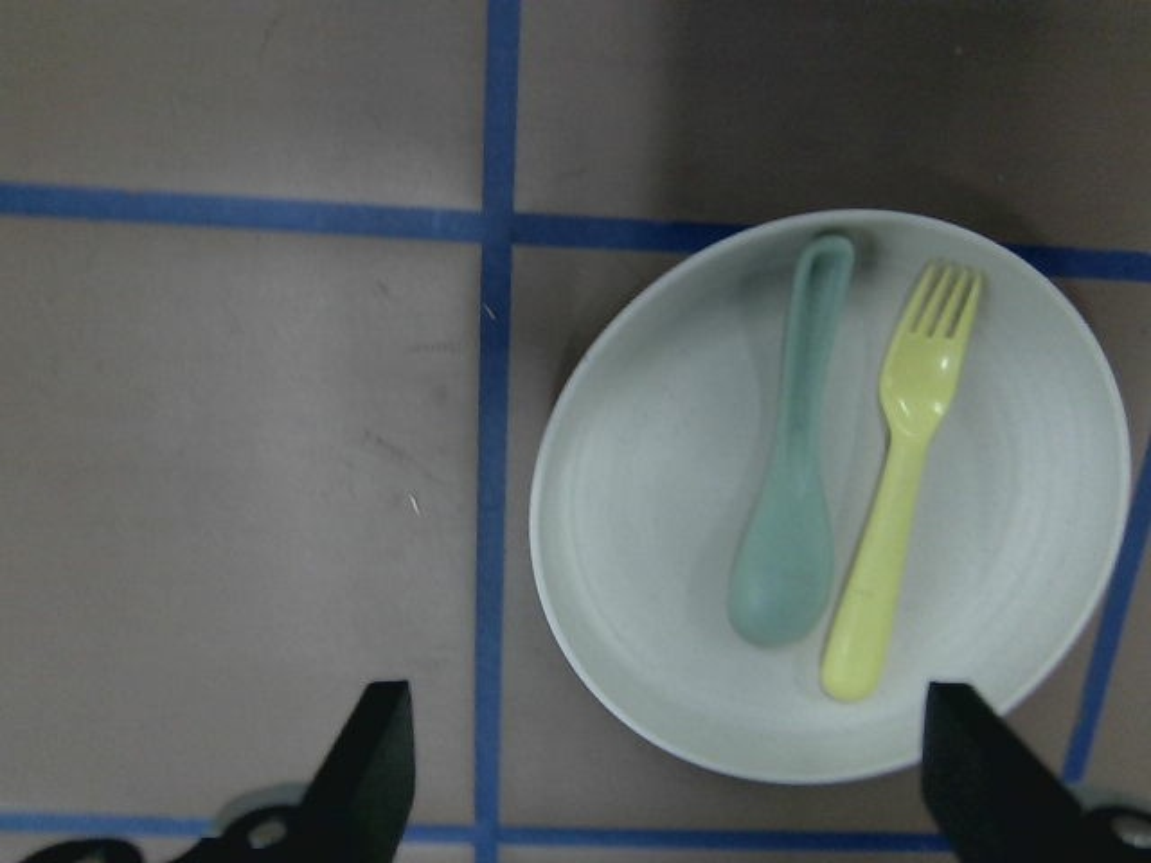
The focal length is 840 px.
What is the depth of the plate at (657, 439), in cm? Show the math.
Physical span ≈ 20.2 cm
Edges: (562, 646), (1095, 343)
Span in pixels = sqrt((1095 - 562)^2 + (646 - 343)^2) = 613 px
Distance from the camera = focal length * physical span / span in pixels = 840 * 20.2 / 613 = 27.7 cm
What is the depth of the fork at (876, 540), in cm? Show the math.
Physical span ≈ 16.2 cm
Edges: (836, 697), (949, 264)
Span in pixels = sqrt((949 - 836)^2 + (697 - 264)^2) = 448 px
Distance from the camera = focal length * physical span / span in pixels = 840 * 16.2 / 448 = 30.4 cm
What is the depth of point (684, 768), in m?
0.345
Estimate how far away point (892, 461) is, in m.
0.290
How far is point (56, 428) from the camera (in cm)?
29.2
